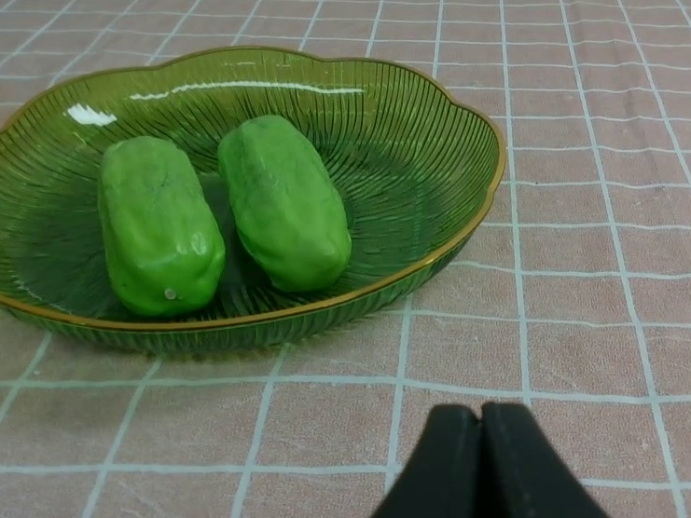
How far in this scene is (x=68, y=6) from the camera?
68.7 centimetres

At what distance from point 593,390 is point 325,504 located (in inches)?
4.36

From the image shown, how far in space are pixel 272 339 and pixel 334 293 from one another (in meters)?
0.06

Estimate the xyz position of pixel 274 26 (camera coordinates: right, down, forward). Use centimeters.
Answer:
(-5.2, -17.4, 64.1)

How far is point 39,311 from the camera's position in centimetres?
32.0

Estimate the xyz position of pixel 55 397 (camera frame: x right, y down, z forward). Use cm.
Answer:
(-10.8, 5.2, 33.6)

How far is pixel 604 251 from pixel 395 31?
0.30 metres

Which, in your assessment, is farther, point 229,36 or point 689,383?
point 229,36

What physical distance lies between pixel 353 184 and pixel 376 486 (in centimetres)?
19.8

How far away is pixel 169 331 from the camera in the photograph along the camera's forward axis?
12.01 inches

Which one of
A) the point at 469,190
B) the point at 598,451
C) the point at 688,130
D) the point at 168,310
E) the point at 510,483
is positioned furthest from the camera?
the point at 688,130

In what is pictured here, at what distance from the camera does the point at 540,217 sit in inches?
16.50

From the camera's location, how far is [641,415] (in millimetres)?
306

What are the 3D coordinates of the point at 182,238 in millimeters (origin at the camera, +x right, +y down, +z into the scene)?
(-64, -8, 345)

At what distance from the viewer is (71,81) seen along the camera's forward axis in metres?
0.47

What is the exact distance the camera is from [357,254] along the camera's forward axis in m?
0.40

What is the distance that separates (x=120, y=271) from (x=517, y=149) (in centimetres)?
23.6

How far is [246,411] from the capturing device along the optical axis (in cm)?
32.0

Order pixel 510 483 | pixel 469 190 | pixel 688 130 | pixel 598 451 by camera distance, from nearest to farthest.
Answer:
pixel 510 483 → pixel 598 451 → pixel 469 190 → pixel 688 130

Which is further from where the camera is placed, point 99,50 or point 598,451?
point 99,50

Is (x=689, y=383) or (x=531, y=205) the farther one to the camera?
(x=531, y=205)

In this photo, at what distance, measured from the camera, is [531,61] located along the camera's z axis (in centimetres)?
57.6

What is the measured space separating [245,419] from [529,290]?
0.14 m
